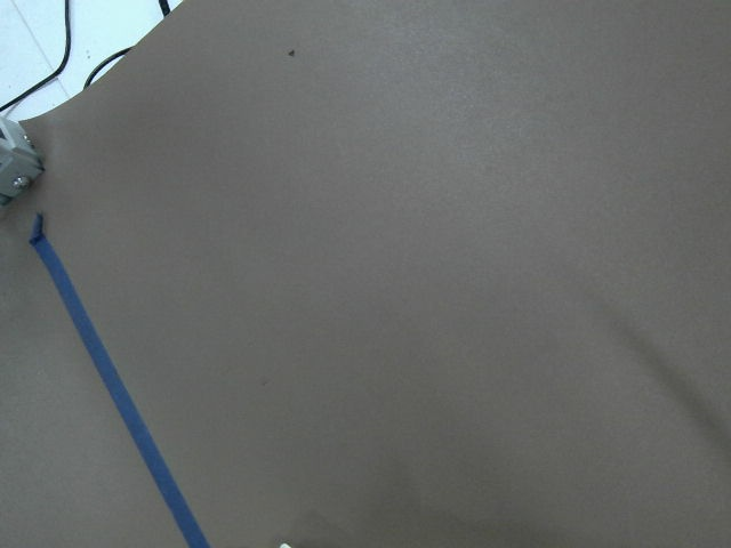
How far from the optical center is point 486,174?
0.250m

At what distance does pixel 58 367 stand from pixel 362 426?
0.599 feet

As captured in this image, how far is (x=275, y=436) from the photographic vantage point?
0.851ft

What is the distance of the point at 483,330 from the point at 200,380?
0.483ft

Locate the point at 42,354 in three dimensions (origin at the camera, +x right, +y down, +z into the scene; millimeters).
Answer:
(-188, 48, 305)

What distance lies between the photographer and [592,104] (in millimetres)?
242

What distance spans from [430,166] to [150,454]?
208mm

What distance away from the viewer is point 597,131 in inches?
9.41

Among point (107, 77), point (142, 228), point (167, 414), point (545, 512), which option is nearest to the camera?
point (545, 512)

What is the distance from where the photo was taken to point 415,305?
0.822ft

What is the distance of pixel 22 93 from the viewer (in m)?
0.484

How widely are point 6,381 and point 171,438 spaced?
0.118 meters

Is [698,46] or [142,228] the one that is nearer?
[698,46]

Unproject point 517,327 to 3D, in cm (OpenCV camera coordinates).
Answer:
(6.8, 2.5, 23.6)

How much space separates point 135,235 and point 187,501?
14.7 centimetres

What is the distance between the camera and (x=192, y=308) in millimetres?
283

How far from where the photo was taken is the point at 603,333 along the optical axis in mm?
226

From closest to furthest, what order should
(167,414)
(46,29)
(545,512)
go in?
(545,512)
(167,414)
(46,29)

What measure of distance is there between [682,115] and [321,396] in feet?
0.679

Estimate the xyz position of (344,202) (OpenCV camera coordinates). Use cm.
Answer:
(-1.1, -3.5, 26.8)

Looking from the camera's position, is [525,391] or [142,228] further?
[142,228]

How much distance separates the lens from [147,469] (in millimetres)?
276
